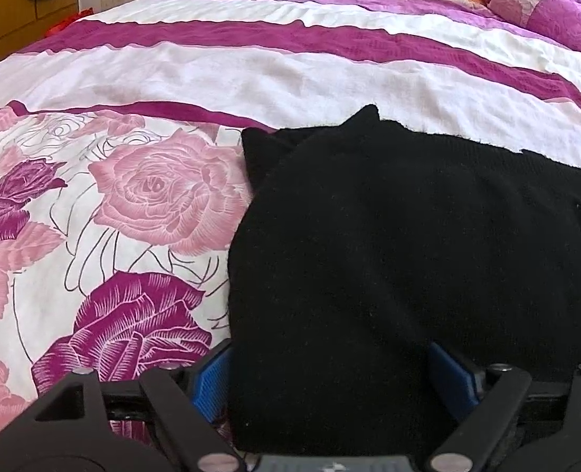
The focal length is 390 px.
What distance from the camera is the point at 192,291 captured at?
0.170 m

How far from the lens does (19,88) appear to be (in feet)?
1.217

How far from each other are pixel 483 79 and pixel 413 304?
360mm

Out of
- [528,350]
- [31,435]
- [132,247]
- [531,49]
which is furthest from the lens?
[531,49]

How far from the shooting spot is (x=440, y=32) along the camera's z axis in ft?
1.920

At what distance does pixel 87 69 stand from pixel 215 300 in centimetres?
38.1

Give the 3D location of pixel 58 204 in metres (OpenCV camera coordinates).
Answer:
(-0.138, -0.020, 0.205)

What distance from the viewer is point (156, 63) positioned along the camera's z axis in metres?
0.381

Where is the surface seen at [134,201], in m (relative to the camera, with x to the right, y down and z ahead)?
(-0.088, -0.020, 0.210)

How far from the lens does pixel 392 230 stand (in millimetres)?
186

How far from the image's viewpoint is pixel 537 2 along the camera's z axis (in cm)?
75.9

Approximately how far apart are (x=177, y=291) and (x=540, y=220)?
7.98 inches

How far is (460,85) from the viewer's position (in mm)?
363

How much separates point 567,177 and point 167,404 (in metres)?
0.308

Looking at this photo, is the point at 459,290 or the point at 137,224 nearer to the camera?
the point at 459,290

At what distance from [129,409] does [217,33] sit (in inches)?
21.90

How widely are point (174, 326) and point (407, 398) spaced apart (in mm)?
96

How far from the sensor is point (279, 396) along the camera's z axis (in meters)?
0.126

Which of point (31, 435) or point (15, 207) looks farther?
point (15, 207)

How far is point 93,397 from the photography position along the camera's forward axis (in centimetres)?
8.0

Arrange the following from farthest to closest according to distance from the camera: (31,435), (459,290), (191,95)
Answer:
(191,95) > (459,290) > (31,435)

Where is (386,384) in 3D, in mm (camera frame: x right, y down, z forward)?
(33, 53, 130)

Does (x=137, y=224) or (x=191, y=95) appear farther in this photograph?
(x=191, y=95)
